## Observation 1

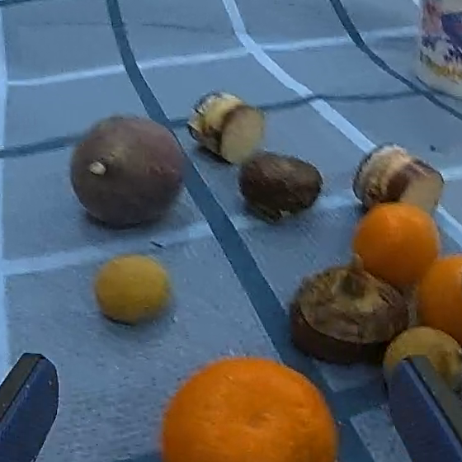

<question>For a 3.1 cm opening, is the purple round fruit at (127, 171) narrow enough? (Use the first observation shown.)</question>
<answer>no</answer>
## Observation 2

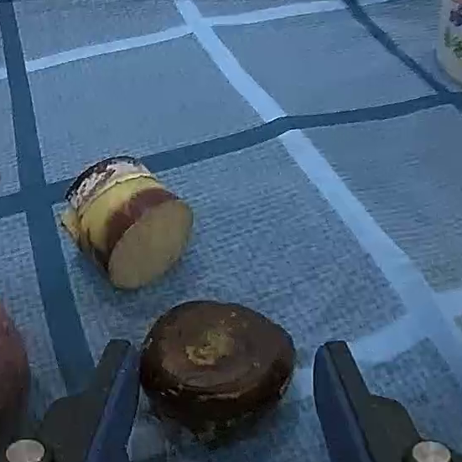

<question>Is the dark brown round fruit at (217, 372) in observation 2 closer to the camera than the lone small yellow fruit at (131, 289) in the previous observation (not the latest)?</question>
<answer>yes</answer>
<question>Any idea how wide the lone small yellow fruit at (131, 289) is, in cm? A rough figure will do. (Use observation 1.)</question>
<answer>approximately 3 cm</answer>
